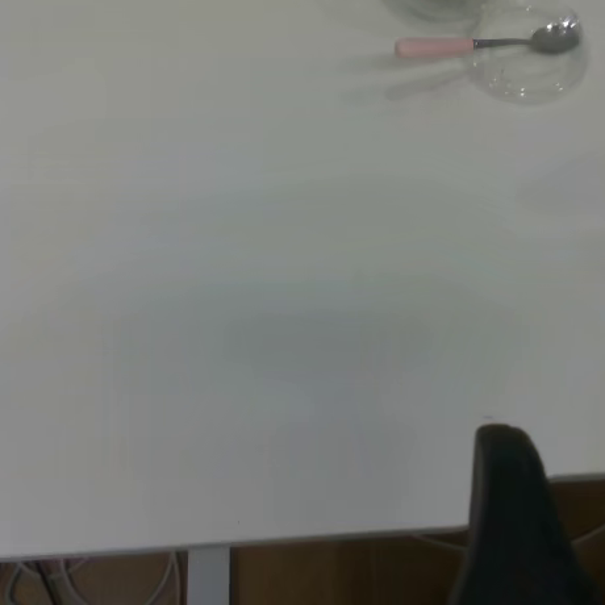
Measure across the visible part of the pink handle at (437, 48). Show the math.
Actual size: about 5.6 cm
Opposite edges: (395, 48), (472, 48)
Size in the image = 472 - 395 = 77 px
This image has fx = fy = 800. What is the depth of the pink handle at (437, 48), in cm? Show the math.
Distance from the camera = focal length * actual size / size in the image = 800 * 5.6 / 77 = 58.2 cm
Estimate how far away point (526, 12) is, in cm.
59.6
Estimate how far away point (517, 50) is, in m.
0.58
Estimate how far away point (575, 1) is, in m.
0.60
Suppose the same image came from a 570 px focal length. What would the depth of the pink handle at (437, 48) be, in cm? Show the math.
Distance from the camera = focal length * actual size / size in the image = 570 * 5.6 / 77 = 41.5 cm
